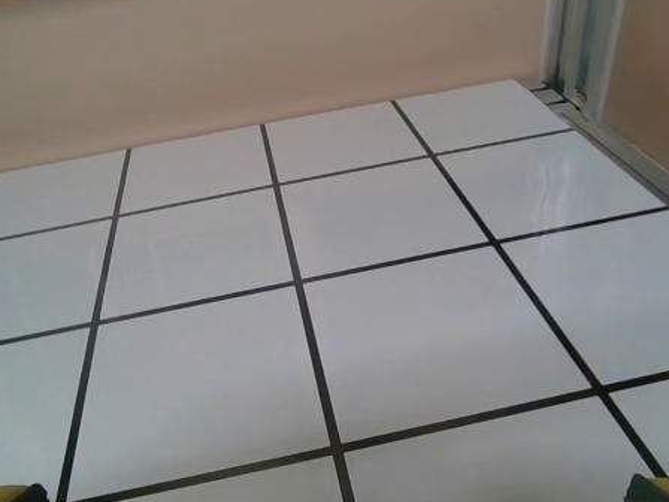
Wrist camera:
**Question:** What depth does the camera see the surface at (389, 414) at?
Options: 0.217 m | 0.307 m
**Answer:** 0.217 m

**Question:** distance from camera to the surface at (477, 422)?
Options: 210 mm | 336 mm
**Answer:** 210 mm

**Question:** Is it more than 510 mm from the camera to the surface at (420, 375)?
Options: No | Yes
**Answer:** No

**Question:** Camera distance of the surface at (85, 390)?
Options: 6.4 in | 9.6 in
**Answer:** 9.6 in

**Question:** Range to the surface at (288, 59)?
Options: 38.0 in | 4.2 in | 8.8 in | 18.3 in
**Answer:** 18.3 in

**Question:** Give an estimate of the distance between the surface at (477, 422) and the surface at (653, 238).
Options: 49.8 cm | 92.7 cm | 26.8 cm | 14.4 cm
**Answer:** 14.4 cm

